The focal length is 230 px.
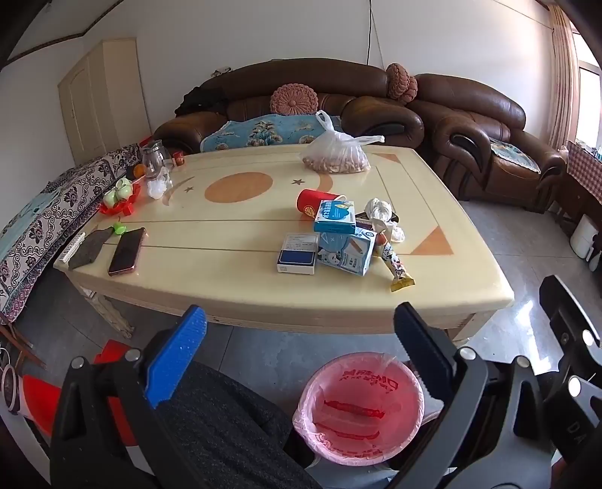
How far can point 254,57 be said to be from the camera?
1590 mm

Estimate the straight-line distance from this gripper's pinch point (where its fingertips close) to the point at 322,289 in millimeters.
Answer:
233

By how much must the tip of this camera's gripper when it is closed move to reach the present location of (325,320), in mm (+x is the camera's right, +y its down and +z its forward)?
(38, 87, 215)

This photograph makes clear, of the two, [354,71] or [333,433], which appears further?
[354,71]

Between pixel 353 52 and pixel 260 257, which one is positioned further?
pixel 353 52

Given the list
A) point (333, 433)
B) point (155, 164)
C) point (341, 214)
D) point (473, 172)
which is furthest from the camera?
point (473, 172)

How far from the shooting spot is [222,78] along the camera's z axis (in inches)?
62.86

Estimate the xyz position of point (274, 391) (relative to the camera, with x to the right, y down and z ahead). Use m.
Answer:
(-0.085, 0.473, 0.620)

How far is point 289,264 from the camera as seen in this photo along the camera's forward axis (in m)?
0.38

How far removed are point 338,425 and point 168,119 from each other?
9.907 feet

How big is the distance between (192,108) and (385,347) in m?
2.03

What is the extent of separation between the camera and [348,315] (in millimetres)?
333

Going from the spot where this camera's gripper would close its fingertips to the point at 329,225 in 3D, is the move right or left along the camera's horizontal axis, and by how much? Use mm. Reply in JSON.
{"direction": "right", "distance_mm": 41}

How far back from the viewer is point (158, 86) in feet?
5.92

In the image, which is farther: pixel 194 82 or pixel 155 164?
pixel 194 82

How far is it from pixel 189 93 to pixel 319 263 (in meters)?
2.01

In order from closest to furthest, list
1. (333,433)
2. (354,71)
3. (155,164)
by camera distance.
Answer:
(333,433)
(155,164)
(354,71)

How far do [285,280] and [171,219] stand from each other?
384 millimetres

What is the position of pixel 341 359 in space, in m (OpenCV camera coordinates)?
(0.084, 0.249, 0.442)

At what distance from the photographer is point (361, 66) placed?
1435 mm

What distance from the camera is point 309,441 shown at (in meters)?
0.31

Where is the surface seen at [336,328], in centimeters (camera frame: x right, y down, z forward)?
(5.7, 14.3, 36.1)

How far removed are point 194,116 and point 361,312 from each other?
1775mm

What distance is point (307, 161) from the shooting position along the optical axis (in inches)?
27.99

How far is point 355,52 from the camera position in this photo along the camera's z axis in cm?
148.4

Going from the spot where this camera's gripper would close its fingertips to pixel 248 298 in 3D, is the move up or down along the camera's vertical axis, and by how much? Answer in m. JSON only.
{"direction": "down", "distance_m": 0.055}

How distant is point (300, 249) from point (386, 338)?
1.826 feet
